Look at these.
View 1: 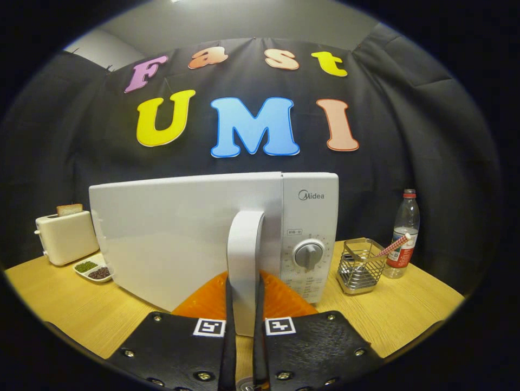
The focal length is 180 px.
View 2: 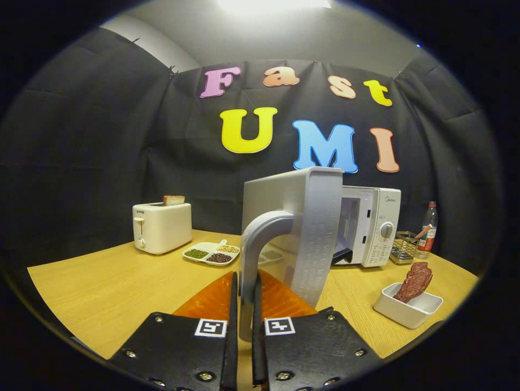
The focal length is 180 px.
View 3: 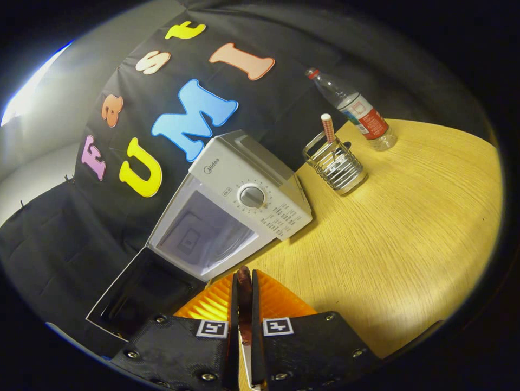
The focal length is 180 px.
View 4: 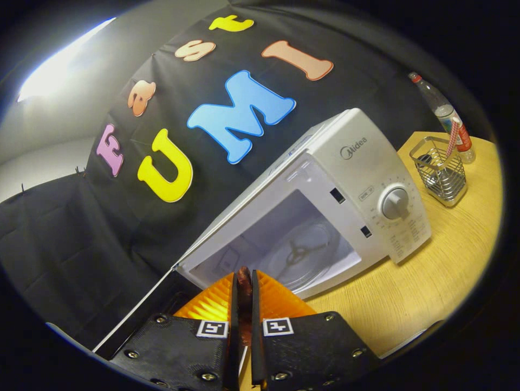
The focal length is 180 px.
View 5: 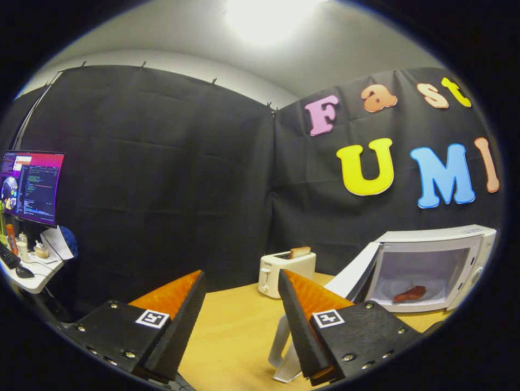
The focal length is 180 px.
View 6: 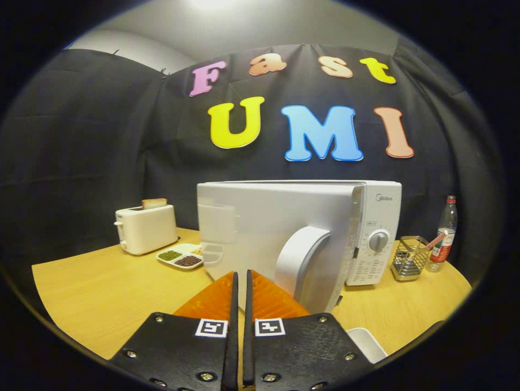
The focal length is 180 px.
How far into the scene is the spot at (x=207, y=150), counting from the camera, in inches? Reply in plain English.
33.5 in from the camera.
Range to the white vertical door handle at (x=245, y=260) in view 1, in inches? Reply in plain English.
4.5 in.
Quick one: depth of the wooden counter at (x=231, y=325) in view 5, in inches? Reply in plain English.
12.9 in or so.
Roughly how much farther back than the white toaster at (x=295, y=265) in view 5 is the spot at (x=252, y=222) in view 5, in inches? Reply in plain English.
19.6 in farther.
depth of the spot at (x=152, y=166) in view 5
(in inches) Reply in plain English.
Close to 29.3 in.
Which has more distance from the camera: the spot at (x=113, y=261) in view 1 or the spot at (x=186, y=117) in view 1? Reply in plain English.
Farther: the spot at (x=186, y=117) in view 1
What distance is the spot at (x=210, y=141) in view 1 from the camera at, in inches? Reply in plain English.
About 25.8 in.
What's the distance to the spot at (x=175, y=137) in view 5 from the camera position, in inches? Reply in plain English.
I'd estimate 33.0 in.
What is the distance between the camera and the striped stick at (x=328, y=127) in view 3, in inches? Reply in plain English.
Looks like 8.9 in.
